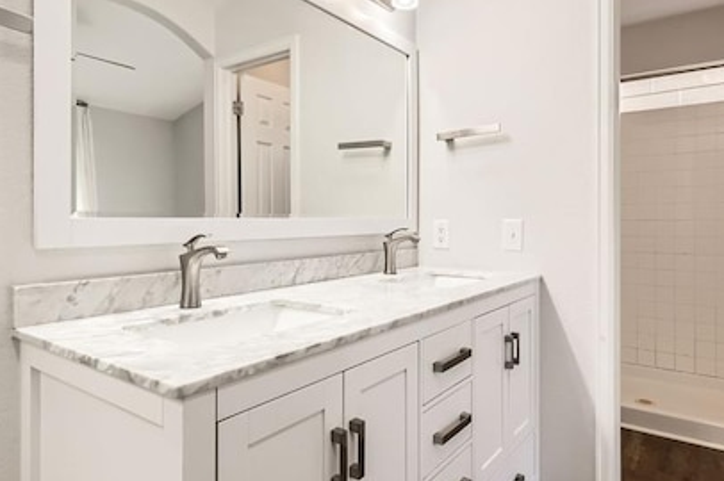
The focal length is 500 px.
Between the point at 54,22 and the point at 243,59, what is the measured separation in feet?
1.75

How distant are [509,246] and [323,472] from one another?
125cm

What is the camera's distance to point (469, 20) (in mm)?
1996

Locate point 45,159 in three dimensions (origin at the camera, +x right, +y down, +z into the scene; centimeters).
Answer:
(-64, -17, 103)

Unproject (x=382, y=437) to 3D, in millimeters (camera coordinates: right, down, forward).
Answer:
(43, 402, 1046)

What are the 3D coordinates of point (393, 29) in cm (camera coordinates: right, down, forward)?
(13, -87, 203)

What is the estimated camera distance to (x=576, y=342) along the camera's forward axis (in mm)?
1783

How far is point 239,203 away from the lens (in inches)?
58.3

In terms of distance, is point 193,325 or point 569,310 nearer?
point 193,325

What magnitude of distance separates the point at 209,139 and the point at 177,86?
0.52 ft

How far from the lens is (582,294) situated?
1761 millimetres

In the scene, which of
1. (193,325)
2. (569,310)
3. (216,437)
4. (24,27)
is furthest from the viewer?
(569,310)

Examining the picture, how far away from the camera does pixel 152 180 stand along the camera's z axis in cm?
128

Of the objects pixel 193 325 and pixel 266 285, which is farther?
pixel 266 285

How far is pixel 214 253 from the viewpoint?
1.25 metres

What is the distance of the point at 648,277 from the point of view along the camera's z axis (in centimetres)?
320

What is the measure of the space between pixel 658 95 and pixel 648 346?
62.1 inches

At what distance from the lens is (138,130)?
1256mm

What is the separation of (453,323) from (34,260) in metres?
0.95

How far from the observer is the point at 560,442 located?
183 centimetres

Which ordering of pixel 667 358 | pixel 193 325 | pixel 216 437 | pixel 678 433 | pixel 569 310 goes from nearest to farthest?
pixel 216 437 → pixel 193 325 → pixel 569 310 → pixel 678 433 → pixel 667 358

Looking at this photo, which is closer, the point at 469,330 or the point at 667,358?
the point at 469,330

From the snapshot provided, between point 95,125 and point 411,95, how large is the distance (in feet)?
4.40
